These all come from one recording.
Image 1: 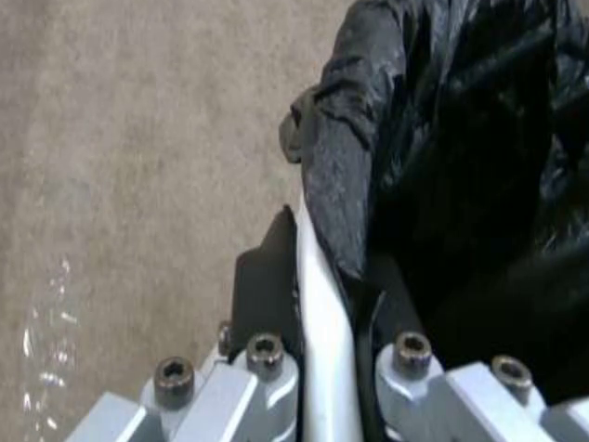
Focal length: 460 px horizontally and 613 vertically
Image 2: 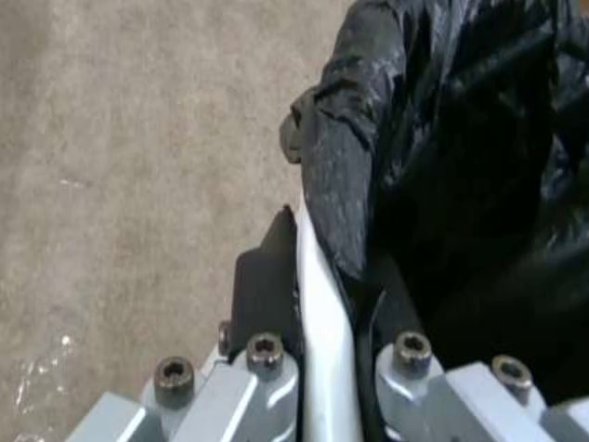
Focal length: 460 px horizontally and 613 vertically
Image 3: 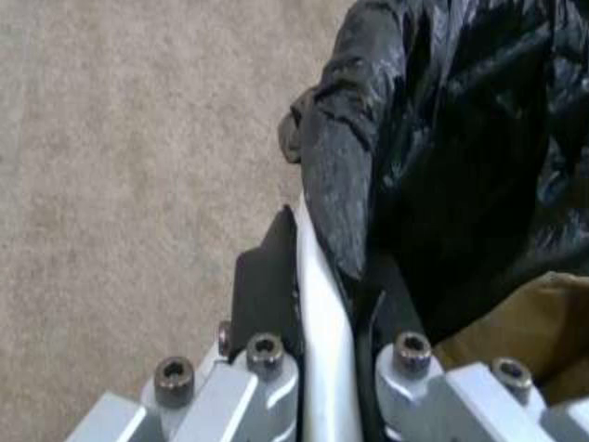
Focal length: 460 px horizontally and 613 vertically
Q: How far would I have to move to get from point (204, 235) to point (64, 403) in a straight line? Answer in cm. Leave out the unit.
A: 21.8
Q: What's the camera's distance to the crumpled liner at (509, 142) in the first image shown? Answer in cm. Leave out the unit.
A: 18.9
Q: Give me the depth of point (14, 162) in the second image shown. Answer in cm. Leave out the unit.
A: 52.6
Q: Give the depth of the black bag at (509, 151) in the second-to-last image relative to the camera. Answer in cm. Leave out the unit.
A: 19.1
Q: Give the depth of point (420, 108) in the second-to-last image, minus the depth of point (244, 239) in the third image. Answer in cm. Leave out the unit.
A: -41.9
